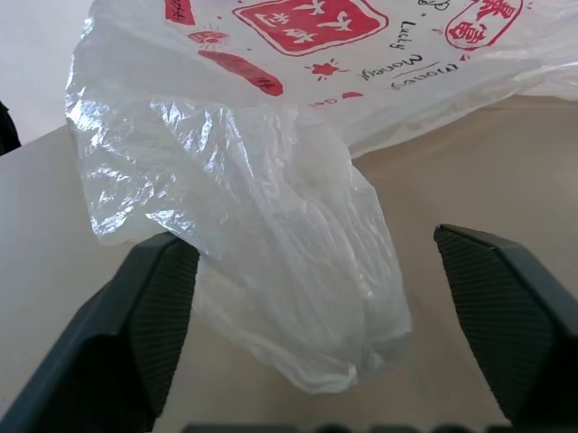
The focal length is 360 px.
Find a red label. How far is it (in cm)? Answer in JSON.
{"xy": [300, 27], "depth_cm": 23.0}
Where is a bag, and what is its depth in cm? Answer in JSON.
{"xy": [215, 113], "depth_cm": 11.0}
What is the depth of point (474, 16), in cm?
22.6
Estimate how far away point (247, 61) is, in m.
0.20
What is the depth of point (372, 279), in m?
0.09
